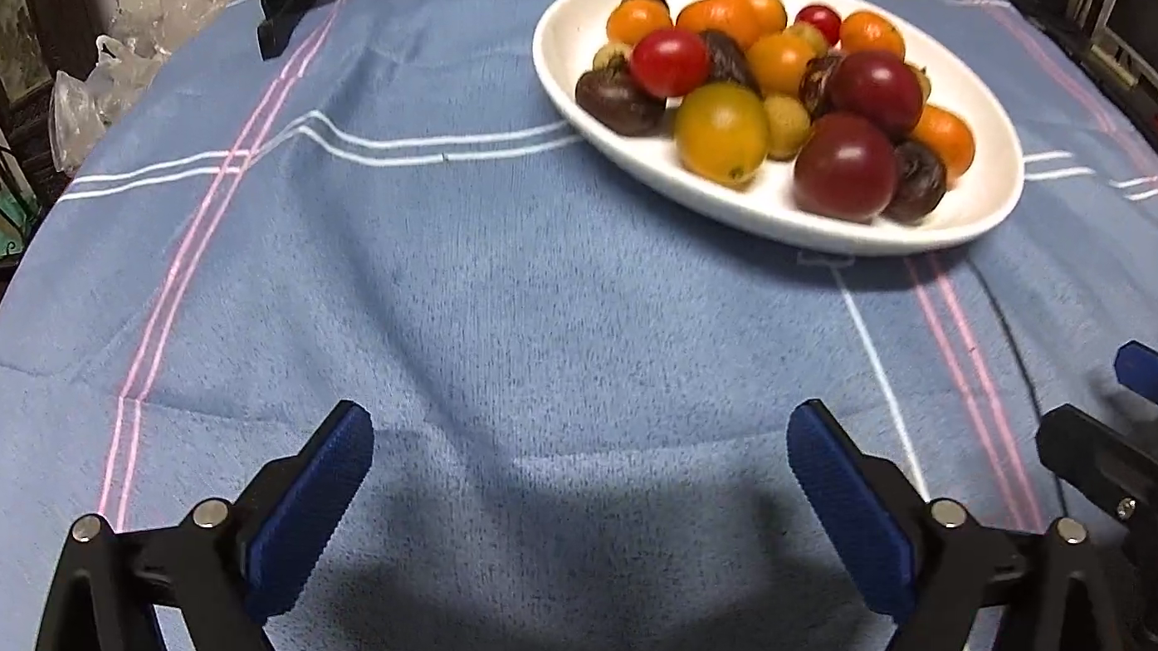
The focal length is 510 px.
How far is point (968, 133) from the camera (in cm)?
17.2
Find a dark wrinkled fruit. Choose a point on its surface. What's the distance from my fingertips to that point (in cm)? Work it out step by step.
Where the fingertips would meet: at (577, 396), depth ≈ 13.1 cm
Dark wrinkled fruit: at (609, 95), depth ≈ 19.5 cm
Forward = object depth - fingertip depth = 19.5 - 13.1 = 6.4 cm
Right of the fingertips ≈ 1.3 cm
Down from the fingertips ≈ -10.1 cm
Straight-line distance = sqrt(forward^2 + right^2 + down^2) = sqrt(6.4^2 + 1.3^2 + (-10.1)^2) = 12.0 cm
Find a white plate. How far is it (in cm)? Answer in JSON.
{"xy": [568, 36], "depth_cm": 24.3}
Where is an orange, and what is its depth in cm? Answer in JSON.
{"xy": [863, 28], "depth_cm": 23.7}
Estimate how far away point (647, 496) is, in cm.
12.9
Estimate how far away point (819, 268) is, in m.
0.18
